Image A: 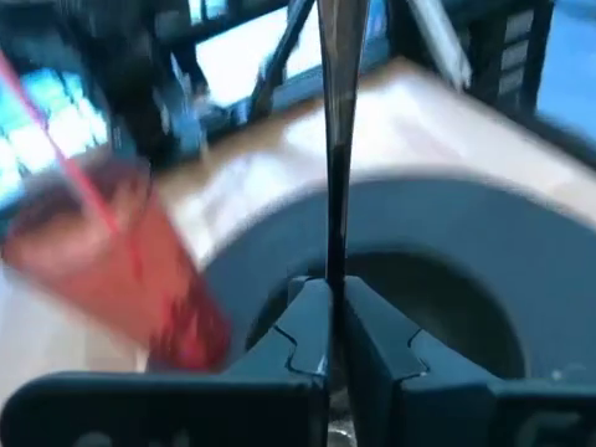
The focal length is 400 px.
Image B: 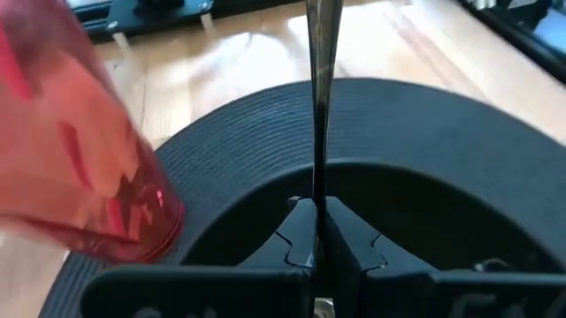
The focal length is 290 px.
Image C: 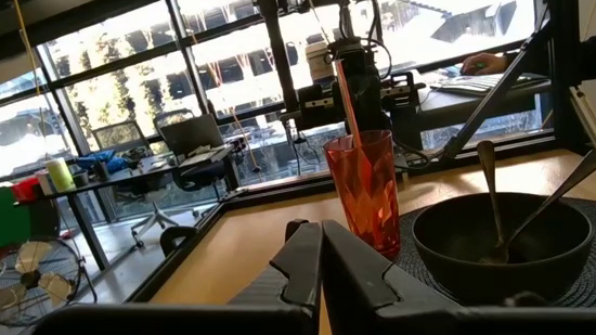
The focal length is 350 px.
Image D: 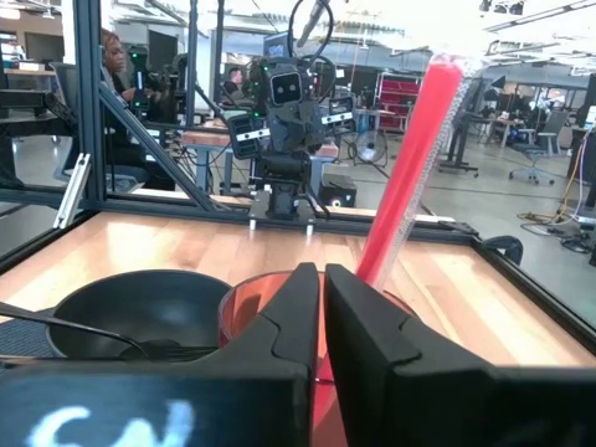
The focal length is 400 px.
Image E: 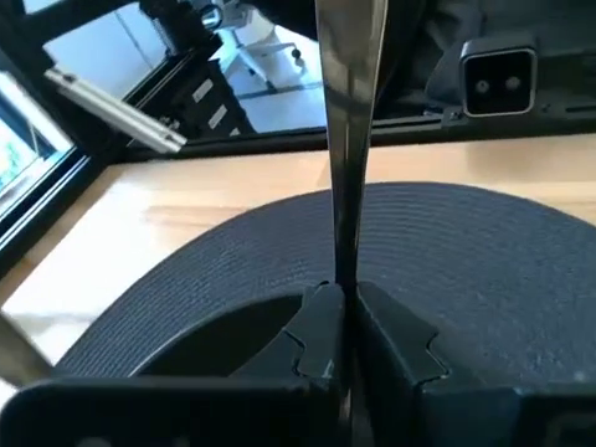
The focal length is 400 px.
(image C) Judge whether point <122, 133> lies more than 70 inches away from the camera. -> yes
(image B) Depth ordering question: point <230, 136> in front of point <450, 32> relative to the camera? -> yes
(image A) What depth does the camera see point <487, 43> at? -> Its depth is about 23.2 inches.
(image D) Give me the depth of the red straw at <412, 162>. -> I'd say 3.2 inches.
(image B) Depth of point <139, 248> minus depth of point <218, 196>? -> Something like -1.4 inches.
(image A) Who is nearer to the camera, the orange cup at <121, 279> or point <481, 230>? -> The orange cup at <121, 279> is closer.
